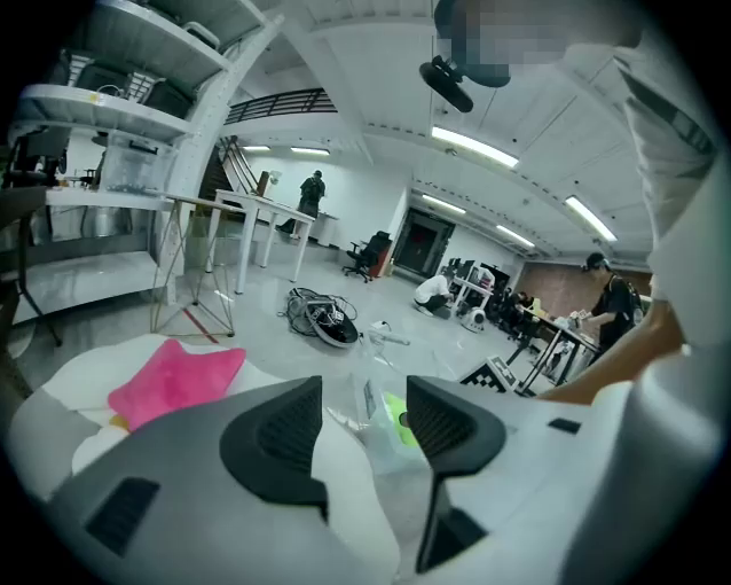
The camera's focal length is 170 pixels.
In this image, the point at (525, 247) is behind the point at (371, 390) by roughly 4.0 m.
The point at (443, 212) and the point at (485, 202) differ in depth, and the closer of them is the point at (485, 202).
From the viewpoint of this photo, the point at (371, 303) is 2.3 m away.
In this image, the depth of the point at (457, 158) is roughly 2.7 m.
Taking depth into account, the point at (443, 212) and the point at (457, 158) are 3.0 m apart.
